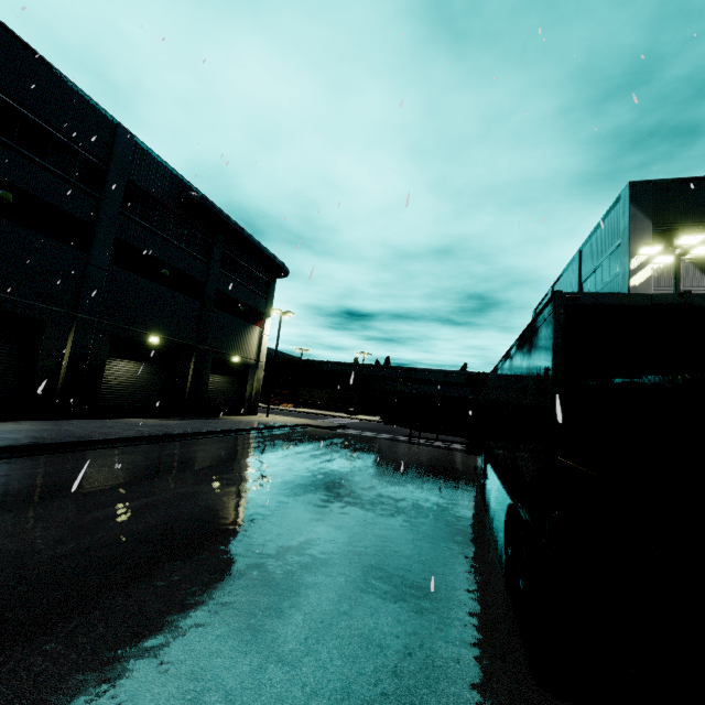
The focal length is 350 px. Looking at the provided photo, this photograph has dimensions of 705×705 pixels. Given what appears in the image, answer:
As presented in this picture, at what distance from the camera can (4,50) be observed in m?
13.6

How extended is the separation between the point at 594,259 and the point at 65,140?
1171 inches

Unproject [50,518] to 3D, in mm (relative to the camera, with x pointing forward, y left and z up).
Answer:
(6141, 5268, -2888)

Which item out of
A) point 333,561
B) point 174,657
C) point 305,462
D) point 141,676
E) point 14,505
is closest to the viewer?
point 141,676

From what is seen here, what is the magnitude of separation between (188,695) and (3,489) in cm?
726

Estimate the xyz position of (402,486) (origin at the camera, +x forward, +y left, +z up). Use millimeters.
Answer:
(11539, -1641, -4381)

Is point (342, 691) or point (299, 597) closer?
point (342, 691)

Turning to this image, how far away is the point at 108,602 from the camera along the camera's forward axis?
13.3 ft

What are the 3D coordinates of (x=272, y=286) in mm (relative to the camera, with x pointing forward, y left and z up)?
(33000, 7477, 6136)

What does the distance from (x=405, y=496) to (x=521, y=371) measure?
19.7ft

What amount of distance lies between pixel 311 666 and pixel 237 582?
1778 mm

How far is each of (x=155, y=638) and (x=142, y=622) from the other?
0.33m

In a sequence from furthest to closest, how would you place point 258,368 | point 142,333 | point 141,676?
point 258,368 → point 142,333 → point 141,676

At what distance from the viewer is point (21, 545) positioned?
5.10 meters

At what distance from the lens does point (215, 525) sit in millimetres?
6594

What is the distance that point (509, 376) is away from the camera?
7375 mm

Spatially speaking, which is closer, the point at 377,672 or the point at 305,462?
the point at 377,672

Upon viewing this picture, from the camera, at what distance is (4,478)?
7.98 m

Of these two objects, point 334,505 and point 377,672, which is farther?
point 334,505

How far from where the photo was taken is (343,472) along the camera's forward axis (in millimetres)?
12781

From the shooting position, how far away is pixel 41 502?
6.79 metres

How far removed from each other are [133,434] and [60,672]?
42.7ft

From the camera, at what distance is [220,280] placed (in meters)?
26.3
